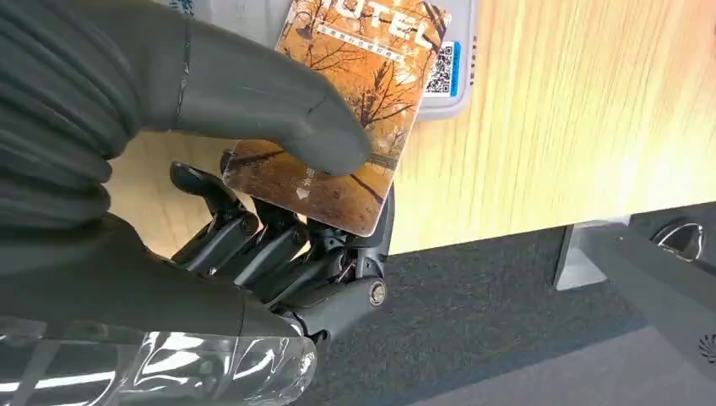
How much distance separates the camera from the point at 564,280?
4.628 ft

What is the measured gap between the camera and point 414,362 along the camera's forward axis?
53.02 inches

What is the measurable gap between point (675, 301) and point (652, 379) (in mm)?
1406

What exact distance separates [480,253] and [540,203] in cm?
107.4

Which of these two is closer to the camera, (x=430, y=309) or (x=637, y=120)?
(x=637, y=120)

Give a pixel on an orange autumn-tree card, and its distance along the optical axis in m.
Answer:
(355, 94), 0.126 m

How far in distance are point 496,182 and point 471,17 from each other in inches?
3.91

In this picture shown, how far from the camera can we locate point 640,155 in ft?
0.833

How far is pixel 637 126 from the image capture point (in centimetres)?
24.4

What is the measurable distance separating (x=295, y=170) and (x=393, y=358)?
1.313 metres

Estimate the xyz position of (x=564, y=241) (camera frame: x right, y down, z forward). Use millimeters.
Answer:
(769, 133, 1356)

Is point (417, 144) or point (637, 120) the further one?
point (637, 120)

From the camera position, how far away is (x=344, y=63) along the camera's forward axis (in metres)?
0.127

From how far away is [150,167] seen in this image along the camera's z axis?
0.554 ft

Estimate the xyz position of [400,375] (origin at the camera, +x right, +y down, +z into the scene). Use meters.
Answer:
(0.155, 0.630, 1.348)

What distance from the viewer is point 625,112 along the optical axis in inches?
9.31

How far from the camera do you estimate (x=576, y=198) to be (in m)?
0.247

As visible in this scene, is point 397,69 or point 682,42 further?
point 682,42
